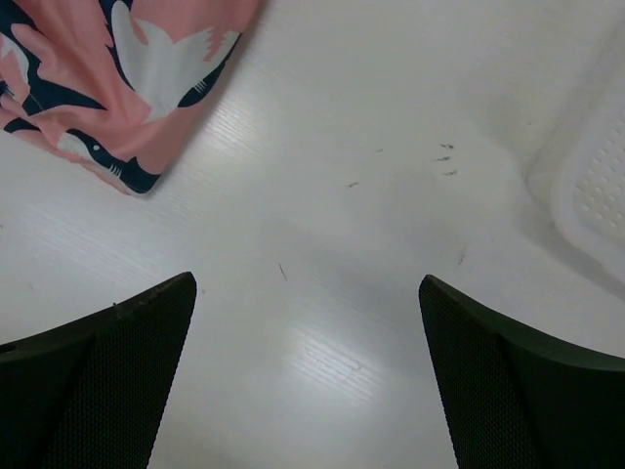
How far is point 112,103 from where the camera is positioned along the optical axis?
0.920ft

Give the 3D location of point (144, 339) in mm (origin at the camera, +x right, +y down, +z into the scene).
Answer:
(-50, 28, 111)

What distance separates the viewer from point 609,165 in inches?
13.42

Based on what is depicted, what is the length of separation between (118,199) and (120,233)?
0.091 ft

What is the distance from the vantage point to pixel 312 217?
0.336 meters

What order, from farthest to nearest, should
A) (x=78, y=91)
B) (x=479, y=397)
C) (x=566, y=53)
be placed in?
1. (x=566, y=53)
2. (x=78, y=91)
3. (x=479, y=397)

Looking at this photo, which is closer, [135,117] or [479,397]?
[479,397]

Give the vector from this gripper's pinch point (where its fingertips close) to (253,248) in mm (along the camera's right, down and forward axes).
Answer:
(-52, -12, 189)

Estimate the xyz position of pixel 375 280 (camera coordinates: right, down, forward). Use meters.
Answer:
(0.048, 0.036, 0.349)

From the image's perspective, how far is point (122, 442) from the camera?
9.9 cm

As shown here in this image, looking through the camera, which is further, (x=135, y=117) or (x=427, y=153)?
(x=427, y=153)

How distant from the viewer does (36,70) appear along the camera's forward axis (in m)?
0.271

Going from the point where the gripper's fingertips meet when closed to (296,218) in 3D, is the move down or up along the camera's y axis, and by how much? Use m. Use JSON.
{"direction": "up", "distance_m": 0.038}

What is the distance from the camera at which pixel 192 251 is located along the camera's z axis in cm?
33.5

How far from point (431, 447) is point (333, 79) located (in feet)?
1.153

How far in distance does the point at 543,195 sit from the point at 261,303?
26.4 cm

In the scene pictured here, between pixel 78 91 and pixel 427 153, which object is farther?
pixel 427 153

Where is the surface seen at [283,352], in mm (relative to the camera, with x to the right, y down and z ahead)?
(-34, 101, 357)

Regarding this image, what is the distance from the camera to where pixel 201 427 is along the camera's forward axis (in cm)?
36.8

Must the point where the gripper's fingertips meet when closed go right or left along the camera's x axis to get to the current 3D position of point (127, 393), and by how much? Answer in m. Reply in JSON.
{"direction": "left", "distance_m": 0.044}

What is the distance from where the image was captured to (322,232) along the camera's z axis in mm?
338

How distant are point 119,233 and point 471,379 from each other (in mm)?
310

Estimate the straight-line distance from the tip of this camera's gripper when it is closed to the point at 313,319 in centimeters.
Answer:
21.1

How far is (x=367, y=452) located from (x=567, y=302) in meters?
0.237

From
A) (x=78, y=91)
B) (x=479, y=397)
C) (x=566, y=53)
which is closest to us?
(x=479, y=397)

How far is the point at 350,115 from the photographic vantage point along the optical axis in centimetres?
32.1

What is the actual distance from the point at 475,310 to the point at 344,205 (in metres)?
0.233
